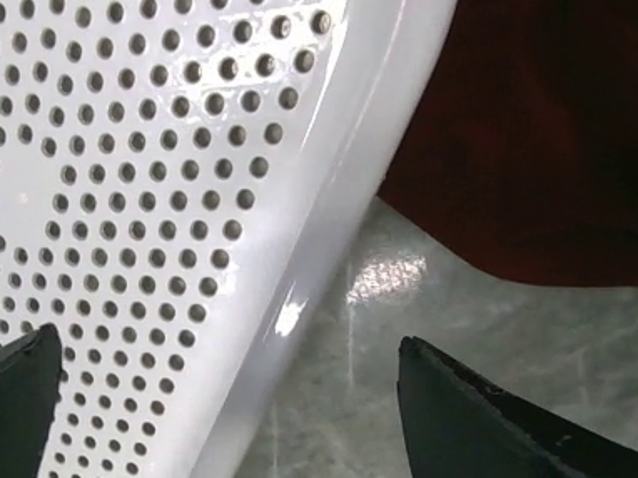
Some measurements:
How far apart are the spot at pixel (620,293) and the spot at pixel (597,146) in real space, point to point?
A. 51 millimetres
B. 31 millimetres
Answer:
A.
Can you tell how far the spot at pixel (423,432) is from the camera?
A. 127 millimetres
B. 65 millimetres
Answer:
A.
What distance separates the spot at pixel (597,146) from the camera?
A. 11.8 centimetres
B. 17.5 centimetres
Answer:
B.
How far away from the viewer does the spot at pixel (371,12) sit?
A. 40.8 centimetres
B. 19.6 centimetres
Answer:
B.
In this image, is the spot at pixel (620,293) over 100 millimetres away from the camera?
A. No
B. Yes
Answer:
B.
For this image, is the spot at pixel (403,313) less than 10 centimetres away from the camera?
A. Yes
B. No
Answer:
B.
